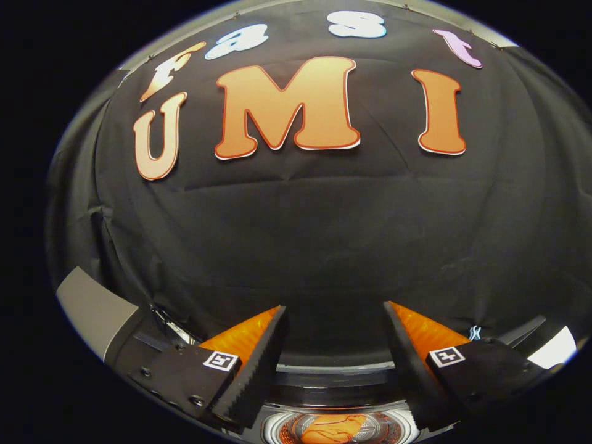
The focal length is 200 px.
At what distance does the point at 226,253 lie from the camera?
0.645 m

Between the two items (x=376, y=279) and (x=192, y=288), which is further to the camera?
(x=192, y=288)

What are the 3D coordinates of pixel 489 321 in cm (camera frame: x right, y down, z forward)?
(105.8, 65.6, 59.0)

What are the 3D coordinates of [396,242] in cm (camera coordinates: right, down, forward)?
(29.1, 6.6, 53.2)

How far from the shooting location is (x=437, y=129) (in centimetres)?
39.4

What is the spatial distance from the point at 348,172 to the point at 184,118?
55.8 centimetres

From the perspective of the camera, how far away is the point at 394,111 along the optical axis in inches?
15.87

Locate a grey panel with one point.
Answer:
(92, 311)

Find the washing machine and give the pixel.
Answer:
[339, 427]

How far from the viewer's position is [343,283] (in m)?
0.611

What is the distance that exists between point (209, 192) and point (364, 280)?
22.85 inches

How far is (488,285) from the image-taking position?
1.732 ft

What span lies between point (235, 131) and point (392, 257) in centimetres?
61.9

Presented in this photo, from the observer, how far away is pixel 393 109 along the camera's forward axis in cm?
40.1

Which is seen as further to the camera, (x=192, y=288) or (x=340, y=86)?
(x=192, y=288)

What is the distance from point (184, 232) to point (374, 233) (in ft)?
2.102

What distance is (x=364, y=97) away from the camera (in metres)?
0.403

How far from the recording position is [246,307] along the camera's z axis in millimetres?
734

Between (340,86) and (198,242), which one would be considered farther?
(198,242)
